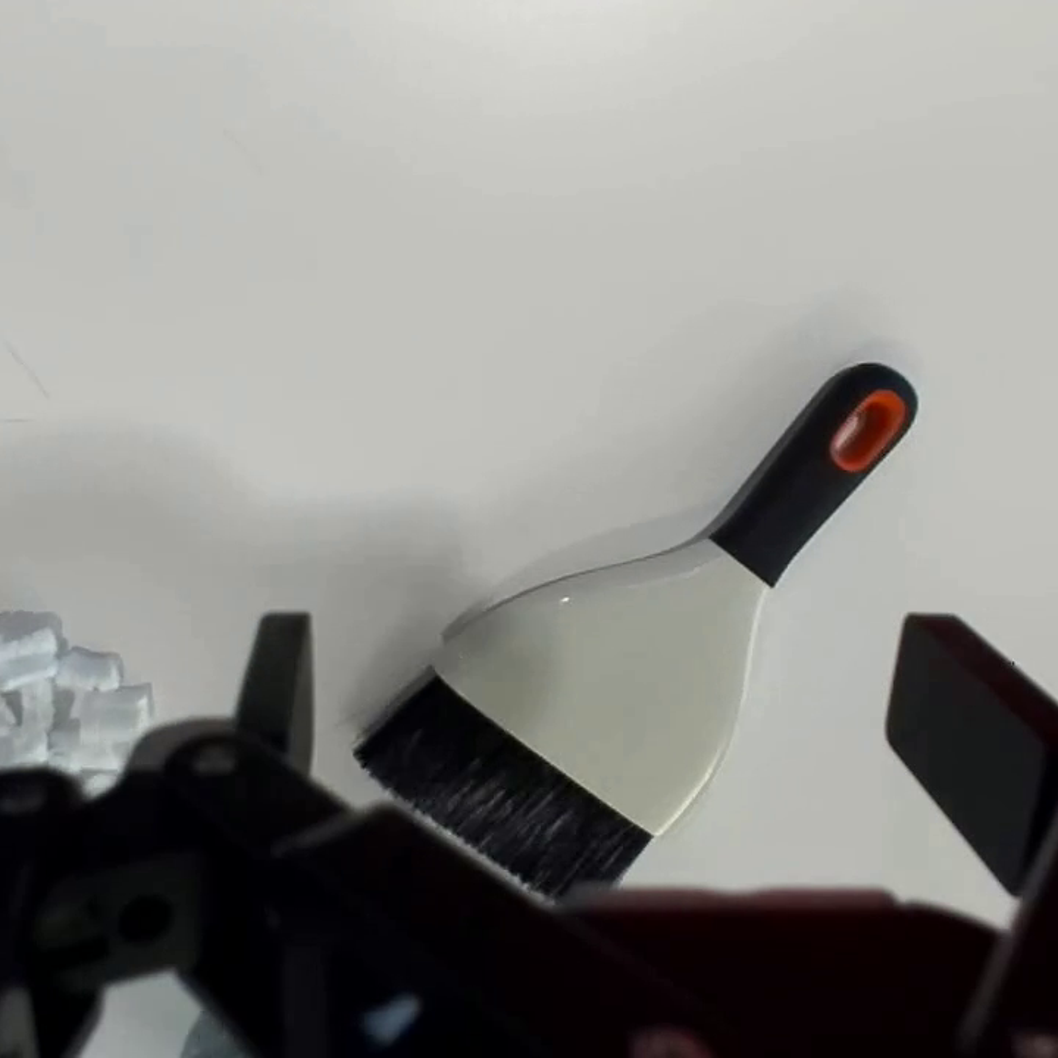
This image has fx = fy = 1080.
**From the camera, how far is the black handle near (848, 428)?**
The black handle near (848, 428) sits about 45.3 cm away.

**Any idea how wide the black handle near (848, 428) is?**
Around 3.7 cm, I'd say.

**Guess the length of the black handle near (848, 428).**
9.9 cm end to end.

